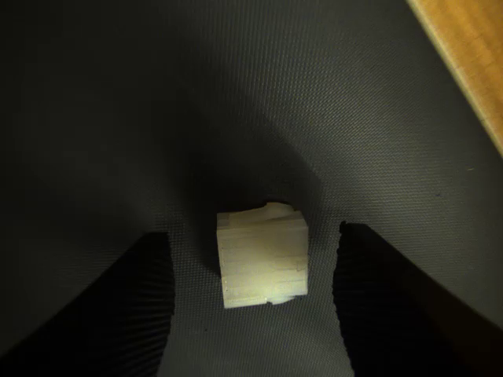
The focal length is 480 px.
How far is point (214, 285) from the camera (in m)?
0.16
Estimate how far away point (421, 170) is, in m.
0.15
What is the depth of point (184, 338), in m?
0.16
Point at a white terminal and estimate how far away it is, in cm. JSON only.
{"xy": [263, 256], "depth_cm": 12.8}
